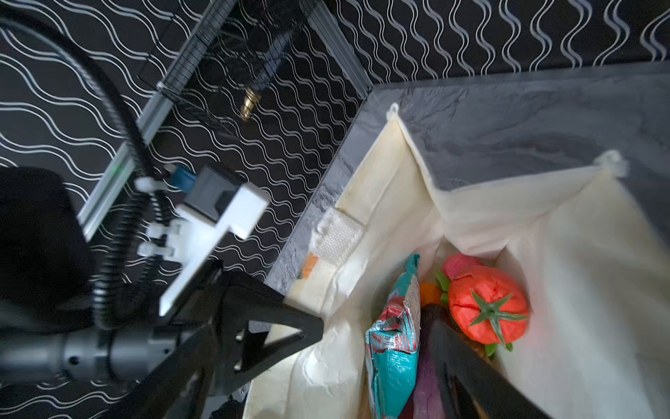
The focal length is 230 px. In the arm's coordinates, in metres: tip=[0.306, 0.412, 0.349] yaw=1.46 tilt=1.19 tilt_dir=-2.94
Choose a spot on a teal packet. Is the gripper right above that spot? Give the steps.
Teal packet: at (393, 348)
Going straight down, the gripper lands at: (471, 365)
Error right in the picture ≈ -0.045 m
Error up in the picture ≈ 0.011 m
Picture right, in the arm's axes = (cos(yaw), sin(yaw)) = (cos(1.46), sin(1.46)) = (0.111, 0.994)
Picture up, in the arm's axes = (-sin(yaw), cos(yaw)) = (-0.994, 0.111)
Move = error right × picture right + error up × picture up = -0.045 × (0.111, 0.994) + 0.011 × (-0.994, 0.111) = (-0.016, -0.044) m
Goal = tip + move = (0.306, 0.412) + (-0.016, -0.044) = (0.290, 0.368) m
Distance to move = √((-0.016)² + (-0.044)²) = 0.047 m
Lined up (within 0.02 m)? 0.047 ≥ 0.02, so no
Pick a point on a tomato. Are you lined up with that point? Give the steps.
Tomato: at (488, 308)
Going straight down, the gripper lands at: (471, 365)
Error right in the picture ≈ 0.048 m
Error up in the picture ≈ 0.042 m
Picture right, in the arm's axes = (cos(yaw), sin(yaw)) = (cos(1.46), sin(1.46)) = (0.111, 0.994)
Picture up, in the arm's axes = (-sin(yaw), cos(yaw)) = (-0.994, 0.111)
Move = error right × picture right + error up × picture up = 0.048 × (0.111, 0.994) + 0.042 × (-0.994, 0.111) = (-0.036, 0.052) m
Goal = tip + move = (0.306, 0.412) + (-0.036, 0.052) = (0.270, 0.464) m
Distance to move = √((-0.036)² + 0.052²) = 0.063 m
Lined up (within 0.02 m)? 0.063 ≥ 0.02, so no
